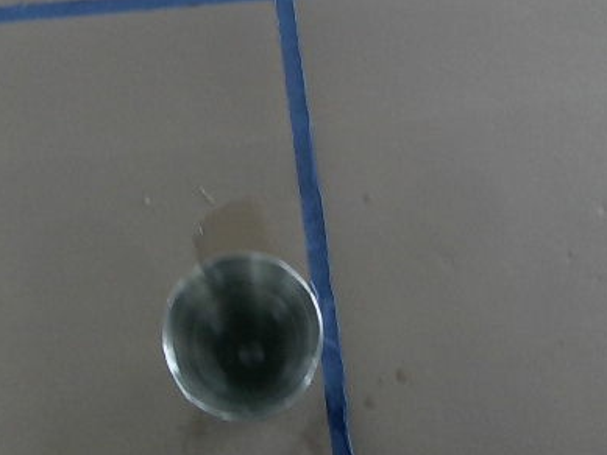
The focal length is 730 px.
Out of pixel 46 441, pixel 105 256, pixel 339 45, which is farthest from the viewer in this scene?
pixel 339 45

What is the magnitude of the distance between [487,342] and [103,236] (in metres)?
0.186

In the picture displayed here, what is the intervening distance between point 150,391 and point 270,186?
0.110 meters

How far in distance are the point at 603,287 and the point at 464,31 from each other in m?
0.147

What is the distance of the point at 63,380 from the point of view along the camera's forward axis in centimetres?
32.8

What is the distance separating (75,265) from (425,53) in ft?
0.664

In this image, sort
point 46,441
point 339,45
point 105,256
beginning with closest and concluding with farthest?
point 46,441
point 105,256
point 339,45

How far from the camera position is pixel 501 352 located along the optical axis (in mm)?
334

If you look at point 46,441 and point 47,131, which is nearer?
point 46,441

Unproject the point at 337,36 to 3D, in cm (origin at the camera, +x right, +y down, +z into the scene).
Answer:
(1.8, -9.9, 37.2)

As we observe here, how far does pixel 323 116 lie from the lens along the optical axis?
1.186 ft

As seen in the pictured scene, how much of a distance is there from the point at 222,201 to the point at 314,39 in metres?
0.098

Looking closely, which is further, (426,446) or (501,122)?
(501,122)

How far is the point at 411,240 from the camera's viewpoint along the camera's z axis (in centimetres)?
34.6

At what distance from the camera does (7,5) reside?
0.373m

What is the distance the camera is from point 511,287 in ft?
1.121

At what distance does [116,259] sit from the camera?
34.2 cm

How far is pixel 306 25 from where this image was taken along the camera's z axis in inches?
14.70

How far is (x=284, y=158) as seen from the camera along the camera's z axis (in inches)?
13.99

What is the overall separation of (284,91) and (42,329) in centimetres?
16.1

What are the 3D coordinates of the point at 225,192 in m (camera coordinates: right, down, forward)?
(-0.038, -0.017, 0.351)

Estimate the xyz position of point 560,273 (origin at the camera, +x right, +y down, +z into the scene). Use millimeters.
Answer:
(122, 22, 343)

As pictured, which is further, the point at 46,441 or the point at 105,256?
the point at 105,256
